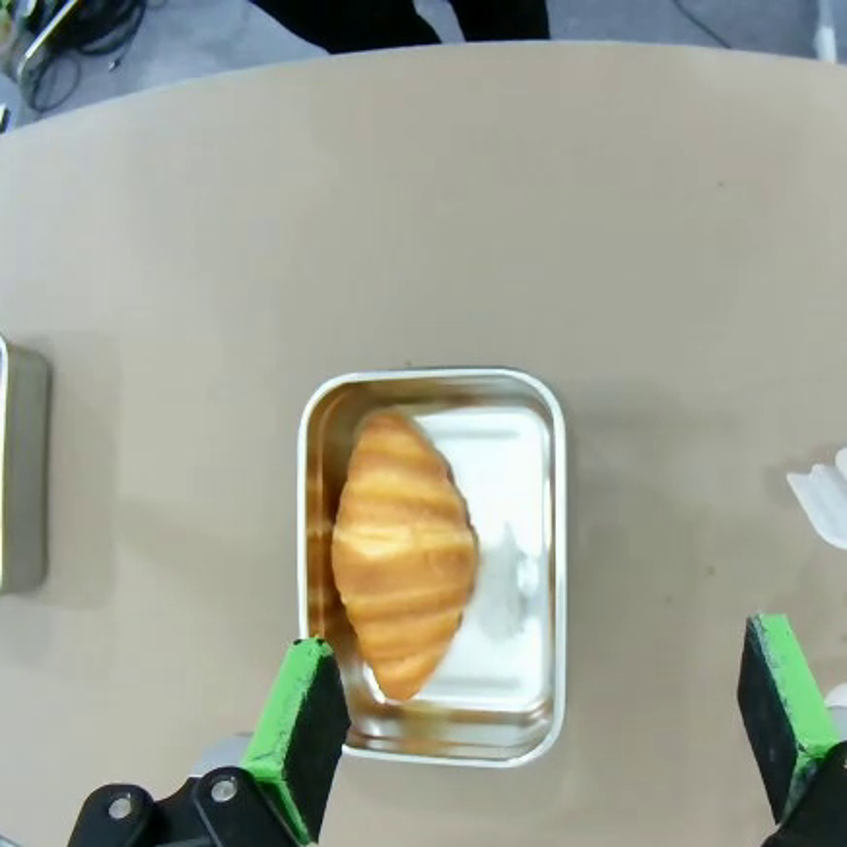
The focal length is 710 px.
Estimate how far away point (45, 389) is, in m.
0.400
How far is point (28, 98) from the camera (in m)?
1.401
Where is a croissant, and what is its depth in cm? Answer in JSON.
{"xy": [405, 542], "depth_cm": 32.8}
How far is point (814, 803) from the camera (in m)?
0.082
